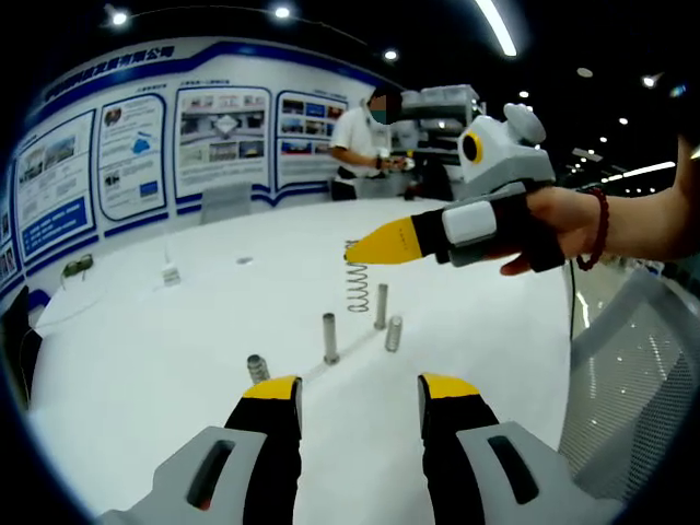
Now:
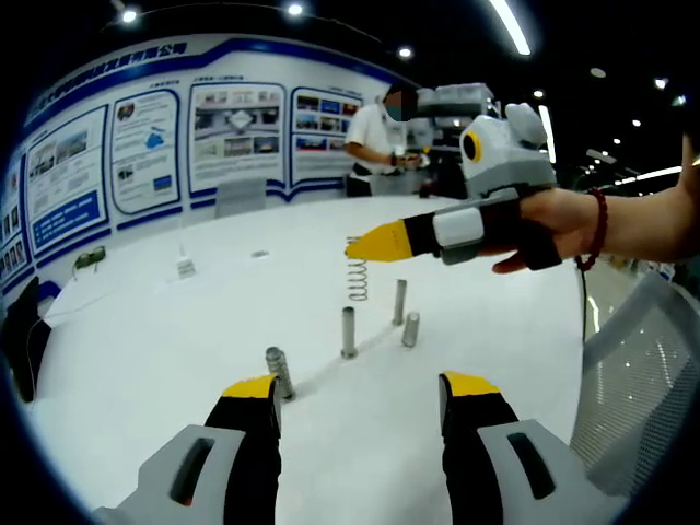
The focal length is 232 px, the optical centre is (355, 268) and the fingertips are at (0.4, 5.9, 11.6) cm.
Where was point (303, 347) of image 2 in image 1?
[287, 353]
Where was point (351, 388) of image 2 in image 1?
[335, 394]
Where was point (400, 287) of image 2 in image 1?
[381, 291]
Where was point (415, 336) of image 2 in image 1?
[397, 340]
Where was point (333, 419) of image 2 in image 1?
[317, 425]
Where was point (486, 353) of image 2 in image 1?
[469, 356]
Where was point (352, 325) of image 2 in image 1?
[333, 331]
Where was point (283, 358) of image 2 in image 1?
[265, 365]
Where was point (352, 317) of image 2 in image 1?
[333, 323]
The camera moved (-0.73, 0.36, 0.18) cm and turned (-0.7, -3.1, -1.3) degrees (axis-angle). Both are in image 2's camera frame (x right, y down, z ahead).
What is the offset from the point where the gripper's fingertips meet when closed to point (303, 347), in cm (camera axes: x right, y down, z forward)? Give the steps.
Match in image 1: (287, 353)
Lens distortion: small
Corrected for the turn = (287, 353) rotated by (0.7, 3.1, 1.3) degrees = (299, 347)
Parallax in x = 299 − 303 = -4 px, too small to triangulate
Depth by eye ≈ 24.0 cm
Right of the camera ≈ -5.7 cm
Down from the camera ≈ 8.7 cm
Offset = (right, down, depth) − fingertips = (-5.7, 8.7, 24.0) − (0.4, 5.9, 11.6) = (-6.1, 2.8, 12.4) cm
Would closing now pinch that exact spot? no
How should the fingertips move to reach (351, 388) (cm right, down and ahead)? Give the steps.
Match in image 1: (335, 394)
Lens distortion: too large to triangulate
Depth by eye ≈ 19.1 cm
Right of the camera ≈ -0.4 cm
Down from the camera ≈ 10.9 cm
Offset = (right, down, depth) − fingertips = (-0.4, 10.9, 19.1) − (0.4, 5.9, 11.6) = (-0.8, 5.0, 7.5) cm
Would closing now pinch that exact spot? no
